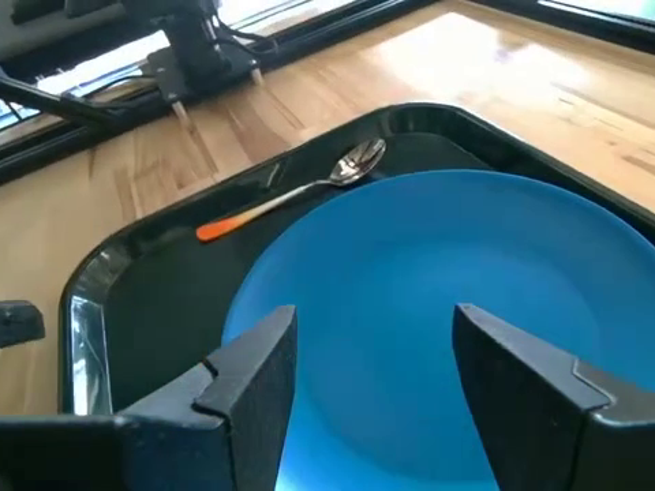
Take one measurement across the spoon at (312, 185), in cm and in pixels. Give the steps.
True size: about 16.8 cm
Edges: (207, 241), (385, 148)
Size in pixels = sqrt((385 - 207)^2 + (241 - 148)^2) = 201 px
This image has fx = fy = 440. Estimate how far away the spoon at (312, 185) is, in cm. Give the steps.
Depth = focal length * true size / size in pixels = 440 * 16.8 / 201 = 36.8 cm
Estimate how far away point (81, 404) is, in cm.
25.6
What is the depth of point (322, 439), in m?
0.222
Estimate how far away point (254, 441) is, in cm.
7.0
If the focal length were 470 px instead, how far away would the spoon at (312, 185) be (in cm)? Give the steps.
Depth = focal length * true size / size in pixels = 470 * 16.8 / 201 = 39.3 cm
